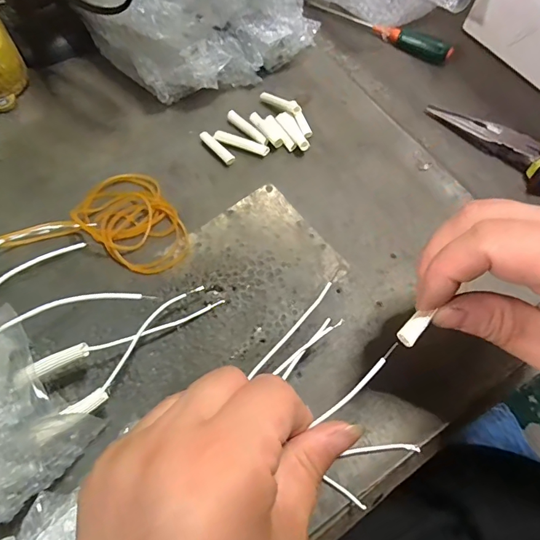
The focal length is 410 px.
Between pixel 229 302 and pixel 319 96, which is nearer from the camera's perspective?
pixel 229 302

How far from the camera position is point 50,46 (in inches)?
13.91

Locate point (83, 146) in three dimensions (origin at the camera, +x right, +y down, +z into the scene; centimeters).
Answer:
(-14.0, -9.3, 31.1)

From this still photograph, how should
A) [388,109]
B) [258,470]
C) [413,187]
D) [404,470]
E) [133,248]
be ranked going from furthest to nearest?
[388,109] > [413,187] > [133,248] > [404,470] > [258,470]

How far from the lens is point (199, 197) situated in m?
0.30

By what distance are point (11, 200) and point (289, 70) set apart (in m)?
0.25

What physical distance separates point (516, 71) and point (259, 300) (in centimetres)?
33.0

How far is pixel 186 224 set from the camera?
286 mm

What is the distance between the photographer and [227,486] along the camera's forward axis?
0.417 ft

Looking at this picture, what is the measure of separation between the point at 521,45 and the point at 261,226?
11.54 inches

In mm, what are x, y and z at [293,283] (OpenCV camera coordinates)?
(15, 9, 268)

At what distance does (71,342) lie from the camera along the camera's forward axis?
24.8cm

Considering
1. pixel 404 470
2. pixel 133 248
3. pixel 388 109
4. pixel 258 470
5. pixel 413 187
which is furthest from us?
pixel 388 109

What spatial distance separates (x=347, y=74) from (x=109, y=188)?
22.7 cm

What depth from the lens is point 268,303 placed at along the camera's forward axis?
260 mm

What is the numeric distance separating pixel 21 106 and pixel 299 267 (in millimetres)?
252

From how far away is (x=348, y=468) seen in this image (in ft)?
0.74

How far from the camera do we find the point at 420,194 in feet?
1.02

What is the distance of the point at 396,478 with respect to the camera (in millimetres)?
237

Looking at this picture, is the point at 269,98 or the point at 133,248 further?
the point at 269,98

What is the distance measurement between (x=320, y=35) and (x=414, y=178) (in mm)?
176

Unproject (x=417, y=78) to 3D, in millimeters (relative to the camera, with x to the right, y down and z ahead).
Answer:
(133, -172, 373)

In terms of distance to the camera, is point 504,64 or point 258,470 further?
point 504,64
